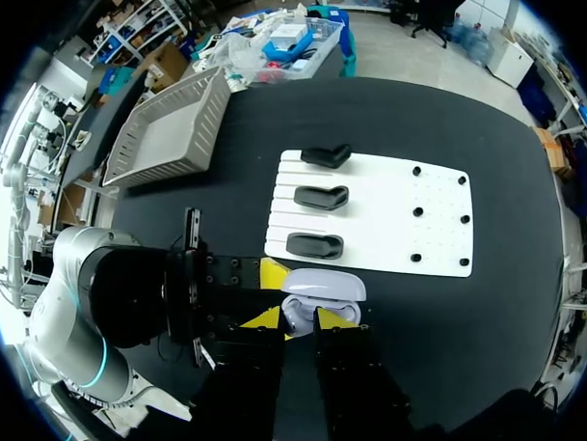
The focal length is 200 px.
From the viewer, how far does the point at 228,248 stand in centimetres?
29.9

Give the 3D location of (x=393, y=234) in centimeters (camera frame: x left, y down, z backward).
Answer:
(-13.0, 1.6, -24.1)

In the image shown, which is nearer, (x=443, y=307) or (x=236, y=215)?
(x=443, y=307)

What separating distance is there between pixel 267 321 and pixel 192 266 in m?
0.075

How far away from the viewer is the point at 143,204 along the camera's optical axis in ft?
1.248

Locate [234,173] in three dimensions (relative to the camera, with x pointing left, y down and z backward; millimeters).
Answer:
(99, -80, -327)

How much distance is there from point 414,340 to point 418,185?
217 mm

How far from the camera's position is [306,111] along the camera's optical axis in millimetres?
323

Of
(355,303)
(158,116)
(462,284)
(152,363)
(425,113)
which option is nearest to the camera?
(355,303)

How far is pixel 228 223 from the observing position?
1.011 ft

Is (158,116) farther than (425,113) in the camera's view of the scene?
Yes

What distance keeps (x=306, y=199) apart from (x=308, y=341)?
0.191 m

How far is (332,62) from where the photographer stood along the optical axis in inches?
21.82

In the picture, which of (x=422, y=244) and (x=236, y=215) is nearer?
(x=422, y=244)

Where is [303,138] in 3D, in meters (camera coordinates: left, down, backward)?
(-0.015, -0.133, -0.311)

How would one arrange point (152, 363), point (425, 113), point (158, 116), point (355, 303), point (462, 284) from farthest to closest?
point (158, 116) → point (152, 363) → point (425, 113) → point (462, 284) → point (355, 303)

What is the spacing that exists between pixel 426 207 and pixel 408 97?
0.729ft

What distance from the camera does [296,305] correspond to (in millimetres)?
106

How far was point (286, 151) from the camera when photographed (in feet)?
0.992

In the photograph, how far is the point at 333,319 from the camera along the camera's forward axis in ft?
0.297

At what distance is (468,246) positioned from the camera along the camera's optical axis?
0.683 ft

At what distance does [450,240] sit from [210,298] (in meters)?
0.293

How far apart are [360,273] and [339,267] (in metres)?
0.028
